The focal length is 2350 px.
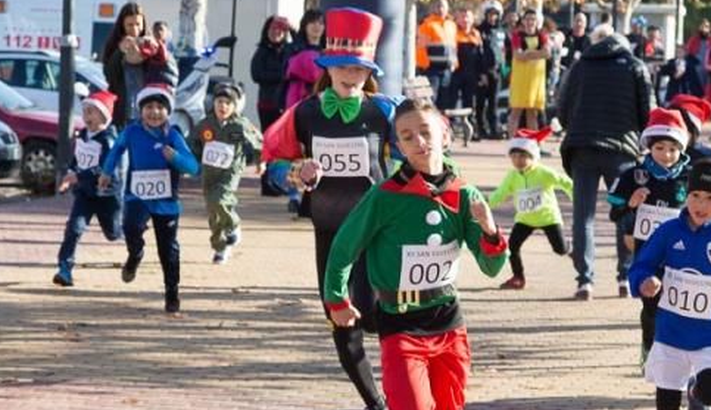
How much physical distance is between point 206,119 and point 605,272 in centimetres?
325

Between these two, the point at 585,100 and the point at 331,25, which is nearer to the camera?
the point at 331,25

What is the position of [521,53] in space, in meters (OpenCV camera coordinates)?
(2.10, -1.92, 29.69)

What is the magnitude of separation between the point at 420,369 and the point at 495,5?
28.6 metres

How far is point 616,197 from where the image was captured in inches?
497

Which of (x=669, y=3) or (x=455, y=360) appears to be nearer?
(x=455, y=360)

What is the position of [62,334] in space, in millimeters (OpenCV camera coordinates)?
(-1715, 760, 13941)

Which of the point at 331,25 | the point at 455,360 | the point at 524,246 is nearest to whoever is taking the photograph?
the point at 455,360

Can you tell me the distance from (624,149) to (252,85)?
1451cm

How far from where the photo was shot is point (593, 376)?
12534 millimetres

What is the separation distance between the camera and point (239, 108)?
17550 mm

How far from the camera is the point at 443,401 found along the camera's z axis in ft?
28.6

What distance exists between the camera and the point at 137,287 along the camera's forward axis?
16432 millimetres

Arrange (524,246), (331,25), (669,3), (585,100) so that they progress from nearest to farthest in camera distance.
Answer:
(331,25)
(585,100)
(524,246)
(669,3)

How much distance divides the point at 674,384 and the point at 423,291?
122cm

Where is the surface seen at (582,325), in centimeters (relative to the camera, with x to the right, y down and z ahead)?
(142, 76, 1473)

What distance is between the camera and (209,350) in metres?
13.4

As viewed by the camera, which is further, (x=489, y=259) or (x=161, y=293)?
(x=161, y=293)

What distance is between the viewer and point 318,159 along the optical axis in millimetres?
10998

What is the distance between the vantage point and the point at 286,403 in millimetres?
11565

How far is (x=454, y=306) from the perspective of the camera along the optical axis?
8.95 m

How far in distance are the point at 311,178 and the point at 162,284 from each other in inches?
236

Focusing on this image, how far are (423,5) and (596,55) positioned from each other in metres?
35.8
